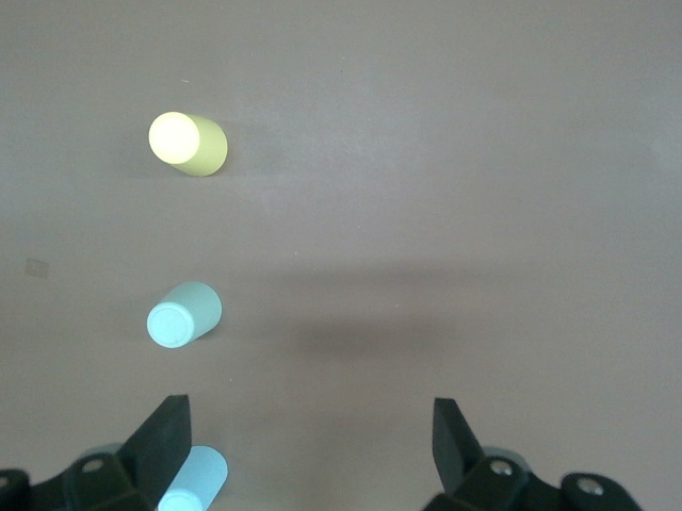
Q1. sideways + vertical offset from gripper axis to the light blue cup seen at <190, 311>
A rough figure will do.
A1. To center the light blue cup seen at <190, 311> on the tool axis, the gripper moves 167 mm to the left and 41 mm down.

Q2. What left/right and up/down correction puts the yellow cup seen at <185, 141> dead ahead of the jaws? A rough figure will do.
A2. 160 mm to the left and 153 mm up, then it's aligned.

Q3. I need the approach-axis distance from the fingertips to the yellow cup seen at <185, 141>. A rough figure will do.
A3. Approx. 309 mm.

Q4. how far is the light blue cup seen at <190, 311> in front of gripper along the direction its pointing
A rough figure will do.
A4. Looks like 320 mm.

